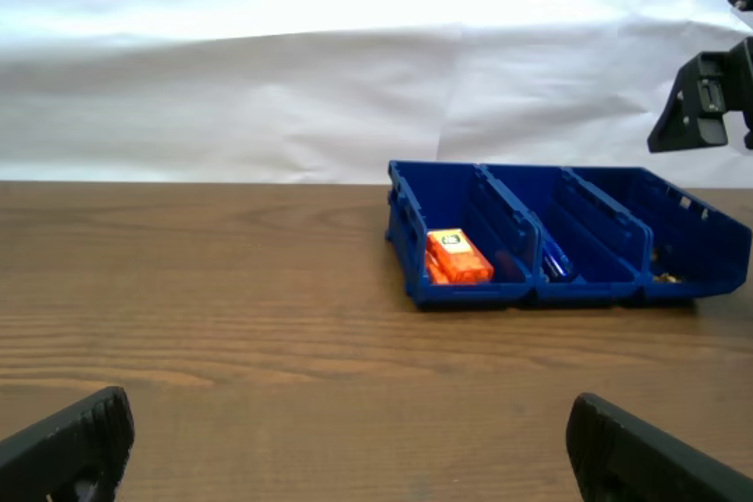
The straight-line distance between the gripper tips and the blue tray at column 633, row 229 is 0.39 metres.
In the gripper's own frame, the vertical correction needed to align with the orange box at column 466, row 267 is 0.11 metres down.
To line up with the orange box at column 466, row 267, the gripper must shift right.
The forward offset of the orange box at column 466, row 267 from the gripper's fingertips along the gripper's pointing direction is 0.27 metres.
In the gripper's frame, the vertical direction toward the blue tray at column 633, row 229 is down.
